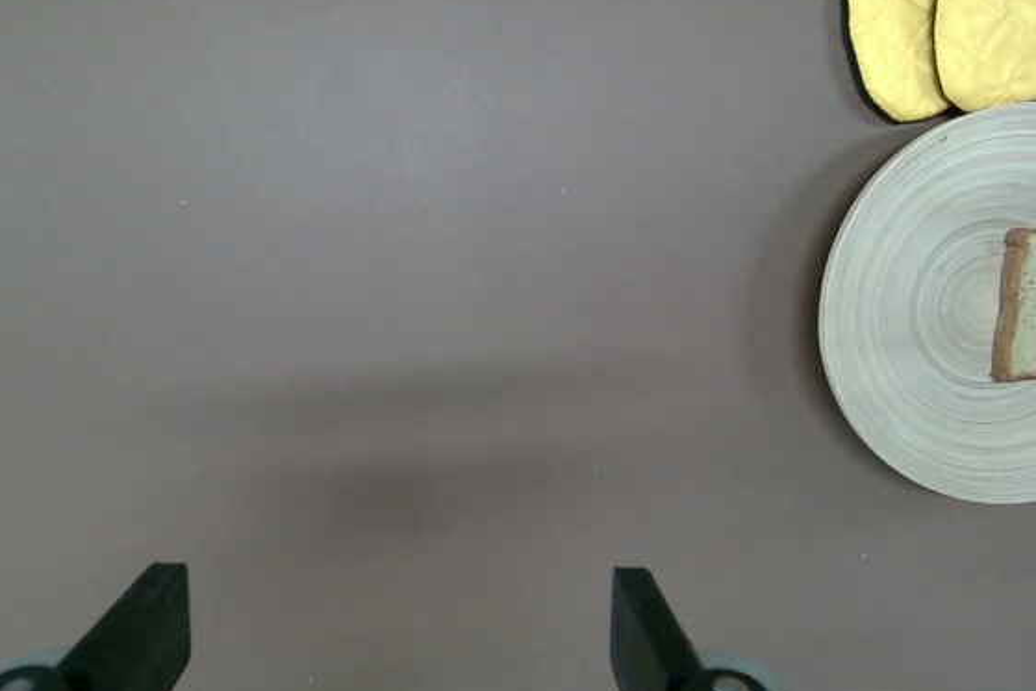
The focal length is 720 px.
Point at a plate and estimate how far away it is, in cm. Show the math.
Position in the image: (914, 269)
Endpoints: (927, 132), (927, 486)
Size in the image = 486 - 132 = 354 px
Real size ≈ 26.8 cm
Distance from the camera = focal length · real size / size in the image = 720 · 26.8 / 354 = 54.5 cm
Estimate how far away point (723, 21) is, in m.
0.527
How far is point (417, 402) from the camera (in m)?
0.548
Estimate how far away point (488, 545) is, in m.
0.564
